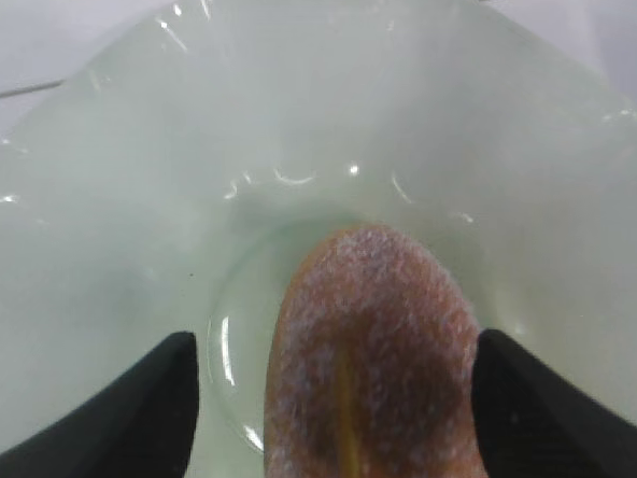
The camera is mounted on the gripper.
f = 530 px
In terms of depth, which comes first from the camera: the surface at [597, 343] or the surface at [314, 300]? The surface at [314, 300].
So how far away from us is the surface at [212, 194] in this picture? 189 mm.
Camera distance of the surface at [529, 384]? 92 mm.
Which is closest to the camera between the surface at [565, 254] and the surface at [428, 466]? The surface at [428, 466].
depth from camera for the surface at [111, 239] 172 mm.
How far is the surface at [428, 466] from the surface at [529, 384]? 39 mm.
